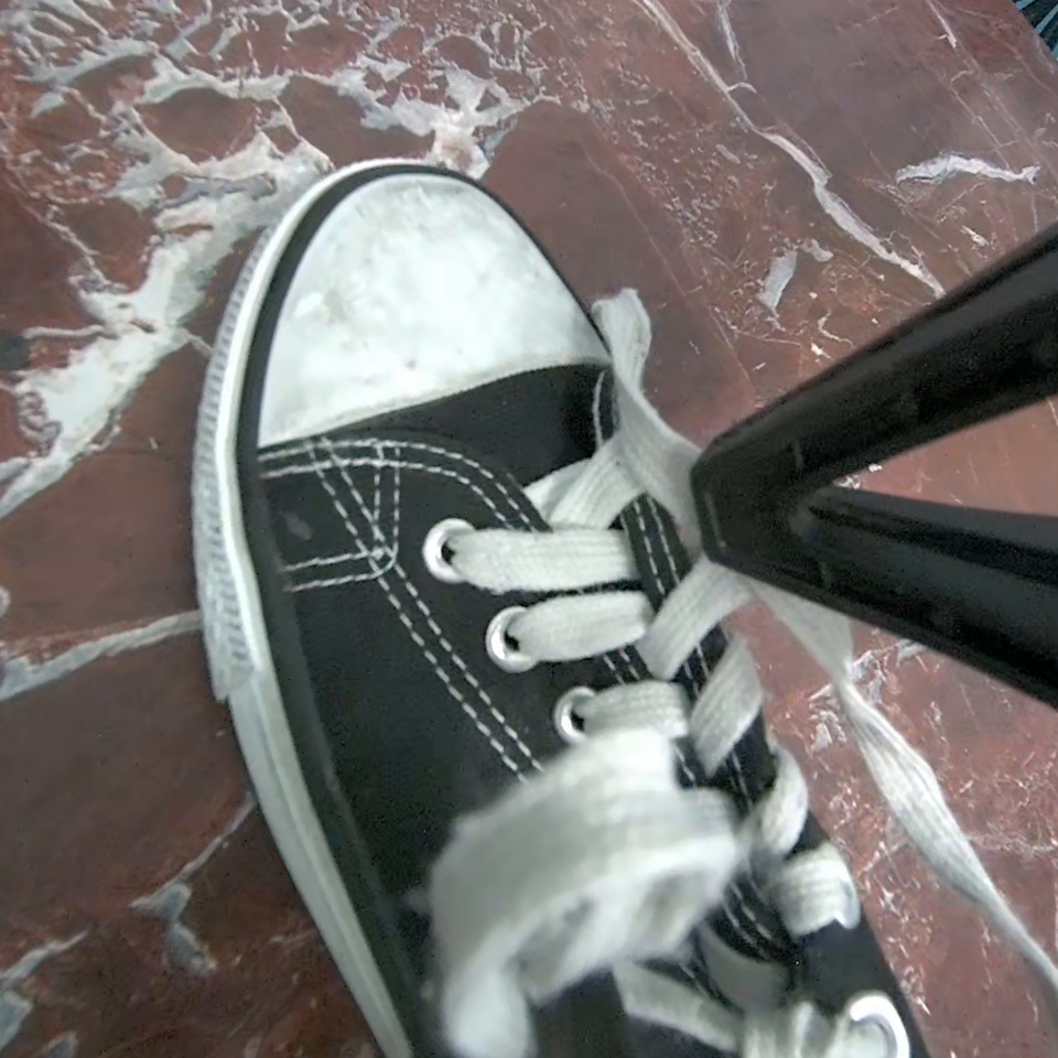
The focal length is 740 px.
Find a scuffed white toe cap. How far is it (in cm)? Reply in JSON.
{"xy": [429, 303], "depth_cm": 13.5}
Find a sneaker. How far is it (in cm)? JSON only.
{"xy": [575, 882], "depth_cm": 8.4}
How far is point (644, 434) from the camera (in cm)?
13.1
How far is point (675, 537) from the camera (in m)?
0.129
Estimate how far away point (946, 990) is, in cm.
17.4
